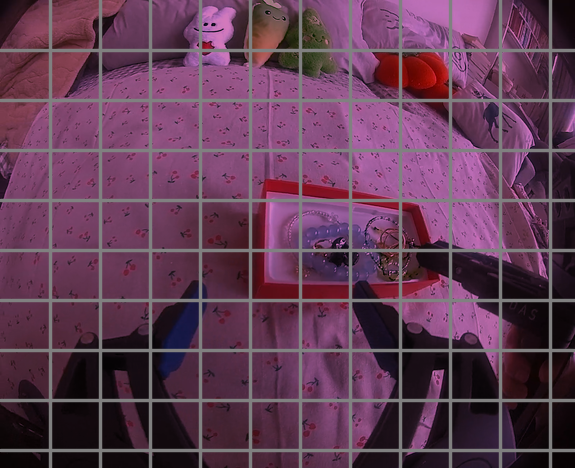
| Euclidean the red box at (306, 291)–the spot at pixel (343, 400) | 12 cm |
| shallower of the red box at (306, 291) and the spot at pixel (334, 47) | the red box at (306, 291) |
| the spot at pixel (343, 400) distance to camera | 15 cm |
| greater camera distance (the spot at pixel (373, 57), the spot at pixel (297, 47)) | the spot at pixel (373, 57) |
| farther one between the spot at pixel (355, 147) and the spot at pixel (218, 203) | the spot at pixel (355, 147) |
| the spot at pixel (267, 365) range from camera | 16 cm |
